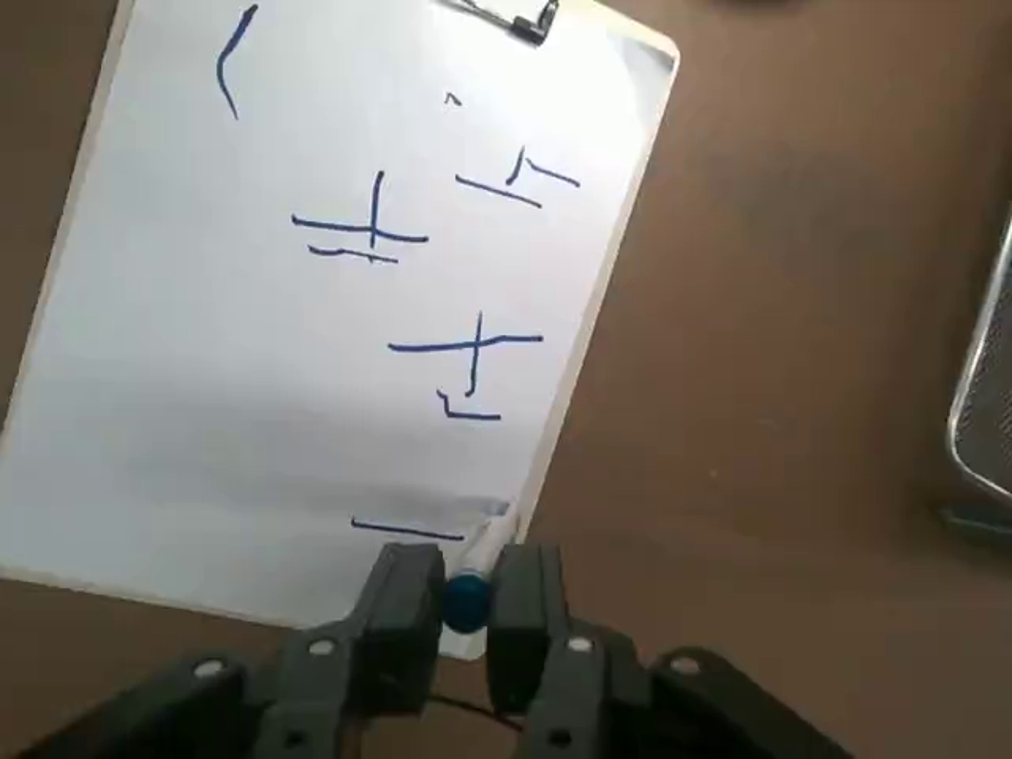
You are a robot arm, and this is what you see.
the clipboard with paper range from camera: 259 millimeters.
